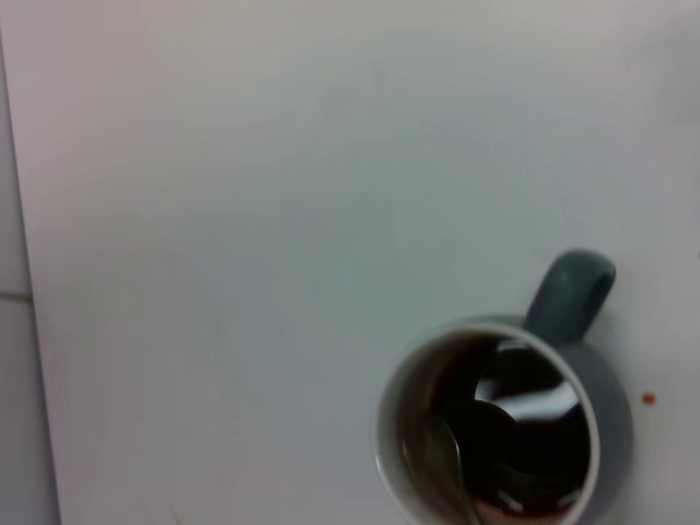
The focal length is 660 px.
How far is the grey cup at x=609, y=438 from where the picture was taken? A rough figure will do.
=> I'd estimate 24 centimetres.
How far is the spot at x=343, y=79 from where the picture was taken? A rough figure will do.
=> I'd estimate 37 centimetres.
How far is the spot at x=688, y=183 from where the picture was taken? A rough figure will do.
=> I'd estimate 29 centimetres.
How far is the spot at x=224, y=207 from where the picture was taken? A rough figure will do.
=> I'd estimate 39 centimetres.
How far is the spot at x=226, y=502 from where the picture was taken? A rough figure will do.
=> I'd estimate 37 centimetres.
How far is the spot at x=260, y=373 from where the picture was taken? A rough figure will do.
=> I'd estimate 37 centimetres.
